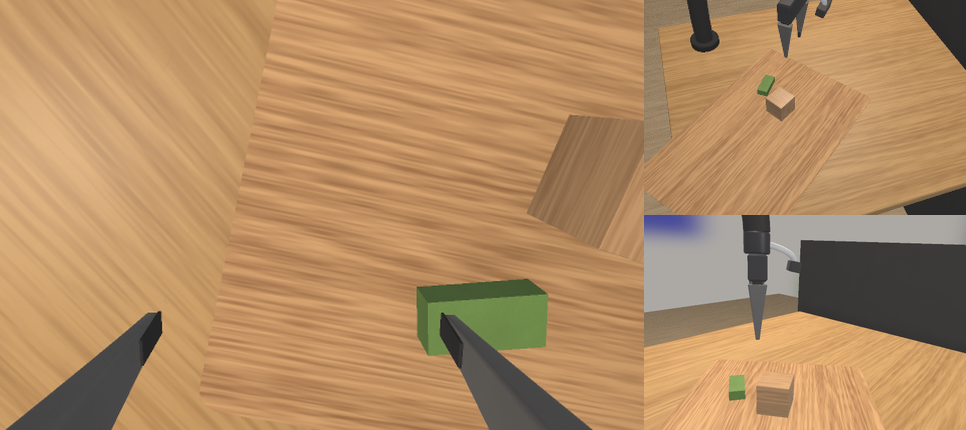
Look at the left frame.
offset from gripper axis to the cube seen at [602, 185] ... 13 cm to the right and 4 cm up
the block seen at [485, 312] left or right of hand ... Right
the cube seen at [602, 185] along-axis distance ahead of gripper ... 5 cm
